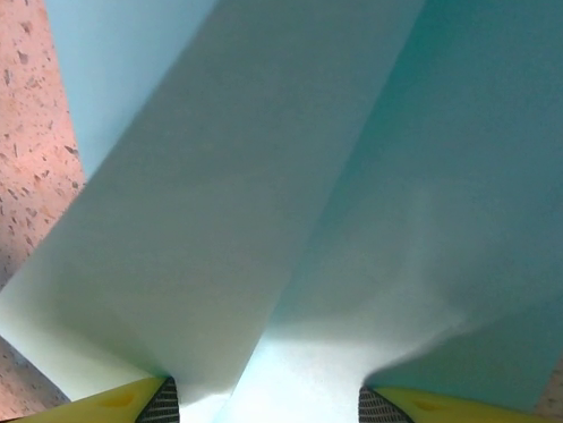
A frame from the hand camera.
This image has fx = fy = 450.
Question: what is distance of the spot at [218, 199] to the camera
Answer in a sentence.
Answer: It's about 8.2 cm away.

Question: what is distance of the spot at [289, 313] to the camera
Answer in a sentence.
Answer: It's about 9.0 cm away.

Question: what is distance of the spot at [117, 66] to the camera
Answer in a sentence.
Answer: It's about 8.5 cm away.

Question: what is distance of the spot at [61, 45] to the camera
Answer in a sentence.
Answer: It's about 8.9 cm away.

